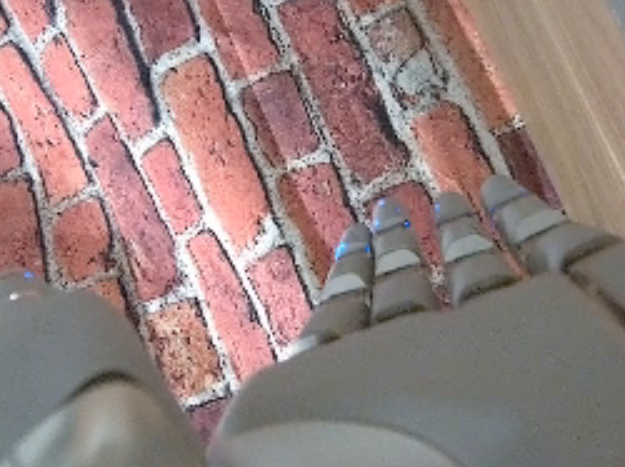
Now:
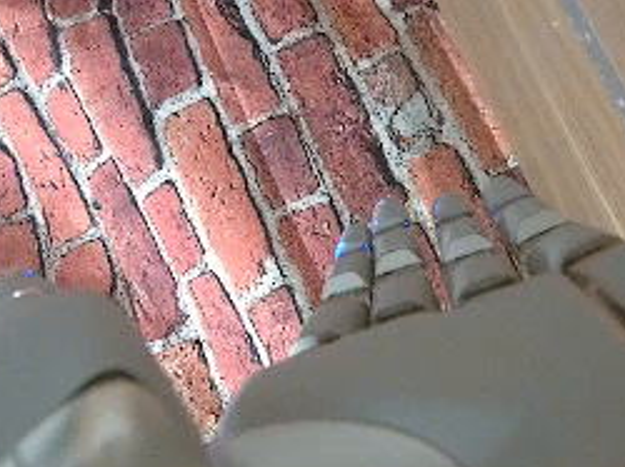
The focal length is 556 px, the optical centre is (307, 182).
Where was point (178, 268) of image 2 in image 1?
[176, 226]
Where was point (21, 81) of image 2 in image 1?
[14, 35]
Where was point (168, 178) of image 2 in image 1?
[166, 135]
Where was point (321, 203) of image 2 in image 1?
[322, 162]
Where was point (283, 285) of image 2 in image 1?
[282, 245]
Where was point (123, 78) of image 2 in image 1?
[119, 32]
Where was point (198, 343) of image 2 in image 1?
[196, 302]
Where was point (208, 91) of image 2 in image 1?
[207, 46]
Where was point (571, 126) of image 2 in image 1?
[582, 78]
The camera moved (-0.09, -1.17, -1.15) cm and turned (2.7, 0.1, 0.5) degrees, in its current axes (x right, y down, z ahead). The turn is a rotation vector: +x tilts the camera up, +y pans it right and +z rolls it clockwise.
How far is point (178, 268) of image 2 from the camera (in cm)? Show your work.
Match in image 1: (176, 226)
Lens distortion: small, but non-square pixels can throw off triangulation
Depth by eye ≈ 58.1 cm
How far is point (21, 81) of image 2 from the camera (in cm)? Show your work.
Match in image 1: (14, 35)
Lens distortion: small, but non-square pixels can throw off triangulation
Depth by eye ≈ 64.3 cm
